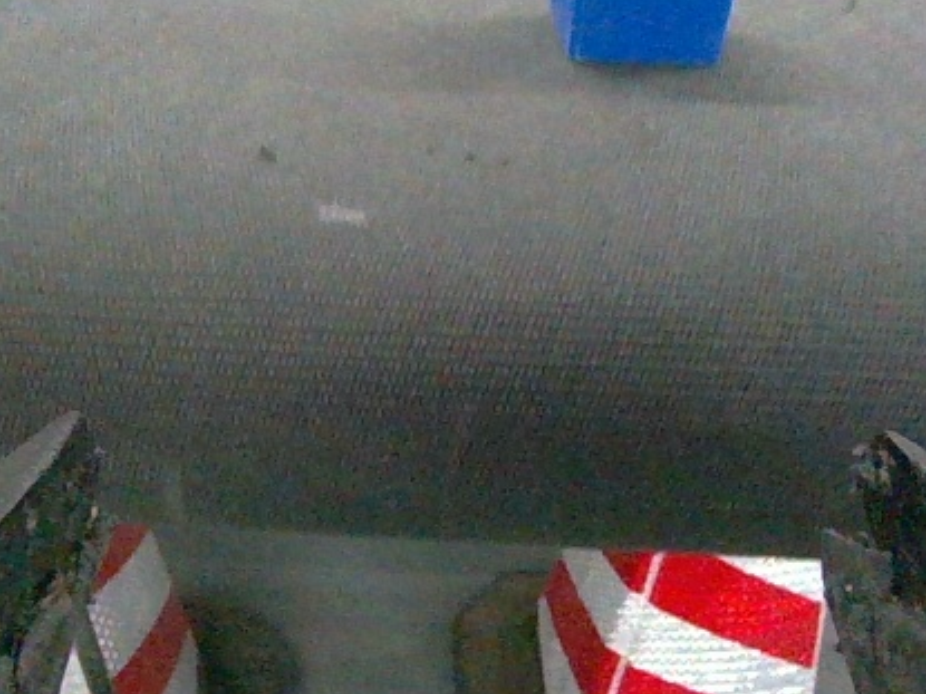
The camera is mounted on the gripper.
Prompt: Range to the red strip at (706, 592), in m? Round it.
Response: 0.66

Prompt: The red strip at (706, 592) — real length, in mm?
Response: 127

